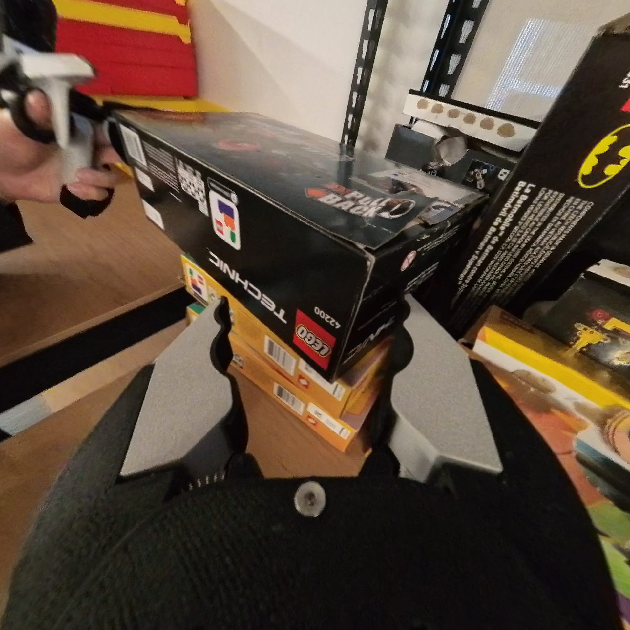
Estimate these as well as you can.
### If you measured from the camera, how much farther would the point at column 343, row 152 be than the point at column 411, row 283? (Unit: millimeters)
58

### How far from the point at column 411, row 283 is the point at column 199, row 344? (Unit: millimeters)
107

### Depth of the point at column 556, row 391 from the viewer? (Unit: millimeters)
103

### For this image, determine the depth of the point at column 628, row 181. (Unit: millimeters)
115

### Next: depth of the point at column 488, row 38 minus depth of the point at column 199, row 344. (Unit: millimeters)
230

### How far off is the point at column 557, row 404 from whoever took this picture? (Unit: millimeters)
104

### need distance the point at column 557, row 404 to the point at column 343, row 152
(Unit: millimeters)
198

